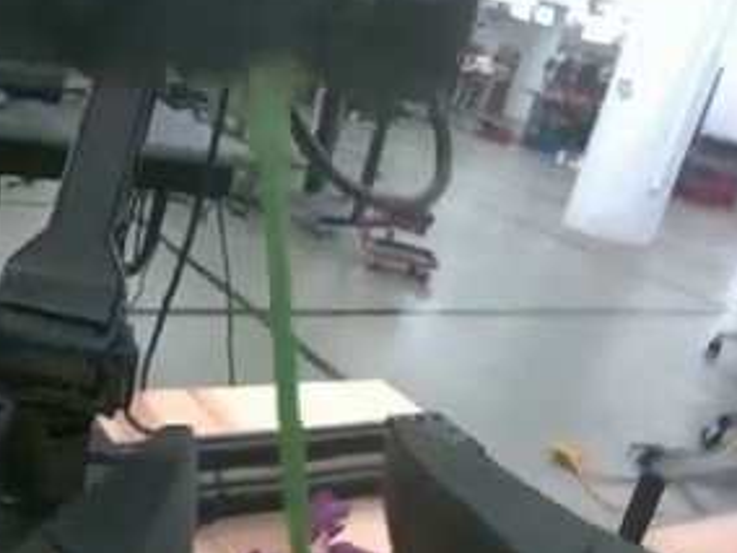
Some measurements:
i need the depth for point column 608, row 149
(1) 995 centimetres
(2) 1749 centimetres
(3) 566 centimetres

3

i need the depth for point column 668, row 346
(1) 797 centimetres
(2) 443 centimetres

2

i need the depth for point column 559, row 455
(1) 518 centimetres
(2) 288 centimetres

2

